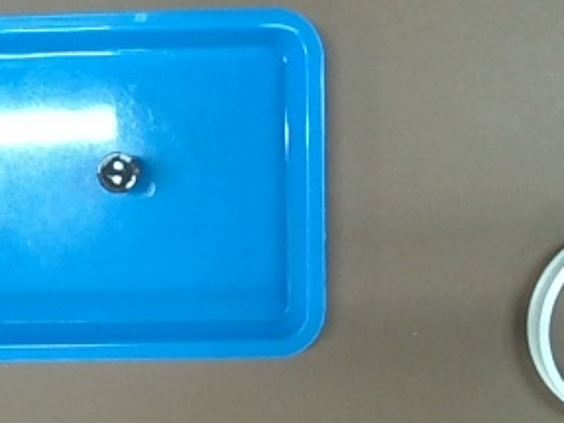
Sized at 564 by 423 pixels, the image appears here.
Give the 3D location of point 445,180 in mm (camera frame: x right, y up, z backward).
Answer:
(127, 25, -627)

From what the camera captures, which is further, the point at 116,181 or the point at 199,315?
the point at 199,315

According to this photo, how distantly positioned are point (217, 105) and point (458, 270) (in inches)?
9.22

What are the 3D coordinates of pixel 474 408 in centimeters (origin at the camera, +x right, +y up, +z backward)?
(15.5, -16.1, -64.2)

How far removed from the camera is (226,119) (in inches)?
23.83

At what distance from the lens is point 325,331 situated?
624 mm

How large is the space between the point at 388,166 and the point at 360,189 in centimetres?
2.8

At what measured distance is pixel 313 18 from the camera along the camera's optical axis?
0.608m

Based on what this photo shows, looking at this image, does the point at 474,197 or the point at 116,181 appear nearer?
the point at 116,181

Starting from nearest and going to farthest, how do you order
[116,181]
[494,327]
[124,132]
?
[116,181]
[124,132]
[494,327]

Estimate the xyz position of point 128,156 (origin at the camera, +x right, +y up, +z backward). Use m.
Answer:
(-0.122, 0.044, -0.598)

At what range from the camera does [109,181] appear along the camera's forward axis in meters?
0.548

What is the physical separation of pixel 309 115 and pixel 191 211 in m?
0.119

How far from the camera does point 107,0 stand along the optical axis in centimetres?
58.9

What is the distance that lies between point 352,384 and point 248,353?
97 millimetres

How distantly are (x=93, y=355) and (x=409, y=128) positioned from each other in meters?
0.306

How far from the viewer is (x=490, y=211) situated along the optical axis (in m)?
0.632

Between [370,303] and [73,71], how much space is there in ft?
0.986

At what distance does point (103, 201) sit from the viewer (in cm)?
59.8

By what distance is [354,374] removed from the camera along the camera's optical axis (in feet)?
2.064

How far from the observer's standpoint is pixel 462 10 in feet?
2.036

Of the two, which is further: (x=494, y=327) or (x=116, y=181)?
(x=494, y=327)

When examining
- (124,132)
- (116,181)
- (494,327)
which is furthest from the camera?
(494,327)
